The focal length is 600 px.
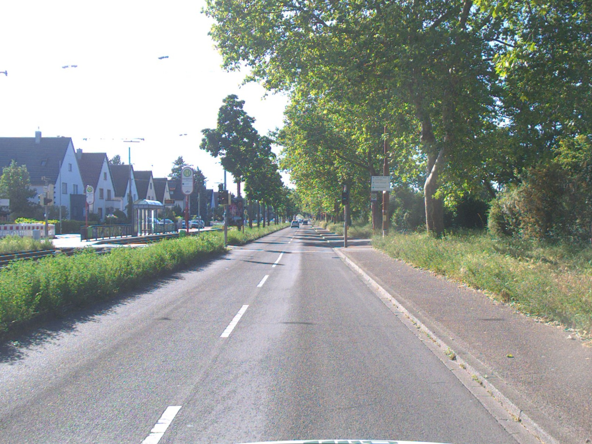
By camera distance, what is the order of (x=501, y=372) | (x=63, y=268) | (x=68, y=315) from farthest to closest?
(x=63, y=268) > (x=68, y=315) > (x=501, y=372)

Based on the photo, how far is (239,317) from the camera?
31.1ft

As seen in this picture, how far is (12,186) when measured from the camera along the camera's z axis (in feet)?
220

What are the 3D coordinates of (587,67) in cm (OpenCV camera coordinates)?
(712, -362, 1434)

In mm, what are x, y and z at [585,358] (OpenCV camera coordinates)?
(3026, 1362, 6152)

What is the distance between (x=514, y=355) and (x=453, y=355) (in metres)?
0.71

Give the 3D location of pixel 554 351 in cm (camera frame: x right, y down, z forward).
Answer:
(285, 136, 648)

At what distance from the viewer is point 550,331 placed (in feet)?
25.0

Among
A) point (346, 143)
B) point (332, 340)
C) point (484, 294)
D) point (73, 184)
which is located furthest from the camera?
point (73, 184)

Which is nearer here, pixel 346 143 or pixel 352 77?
pixel 352 77

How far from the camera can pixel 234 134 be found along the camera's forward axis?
47.0 meters

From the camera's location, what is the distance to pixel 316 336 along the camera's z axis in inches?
311

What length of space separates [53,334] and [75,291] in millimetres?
1947

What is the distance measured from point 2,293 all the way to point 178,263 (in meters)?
10.1

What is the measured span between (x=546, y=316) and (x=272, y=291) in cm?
605

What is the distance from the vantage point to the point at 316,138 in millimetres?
41628

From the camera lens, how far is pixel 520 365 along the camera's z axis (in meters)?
6.08

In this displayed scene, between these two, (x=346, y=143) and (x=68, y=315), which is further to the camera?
(x=346, y=143)

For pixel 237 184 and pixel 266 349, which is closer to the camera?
pixel 266 349

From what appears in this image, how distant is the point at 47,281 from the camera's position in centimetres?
926

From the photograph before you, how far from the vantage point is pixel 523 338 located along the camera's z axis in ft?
23.8

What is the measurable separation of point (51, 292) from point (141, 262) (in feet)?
16.7

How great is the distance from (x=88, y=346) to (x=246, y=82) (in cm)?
1902
